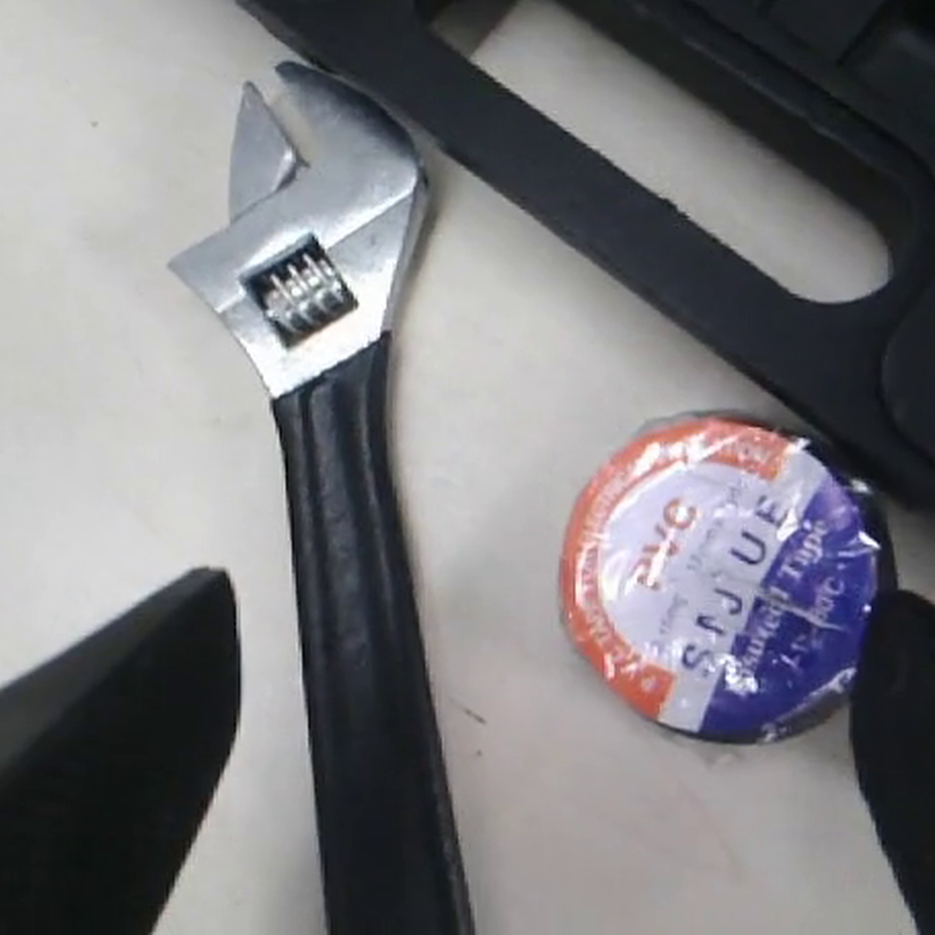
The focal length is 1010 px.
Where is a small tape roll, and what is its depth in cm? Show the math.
Pixel: (728, 574)
Opposite edges: (659, 722), (780, 434)
Size in pixels = sqrt((780 - 659)^2 + (722 - 434)^2) = 312 px
Actual size: about 5.0 cm
Depth = focal length * actual size / size in pixels = 1010 * 5.0 / 312 = 16.2 cm
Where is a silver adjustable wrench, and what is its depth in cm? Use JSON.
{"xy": [331, 358], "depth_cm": 18.4}
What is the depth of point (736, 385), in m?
0.180
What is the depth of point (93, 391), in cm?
19.6
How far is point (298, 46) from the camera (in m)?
0.191
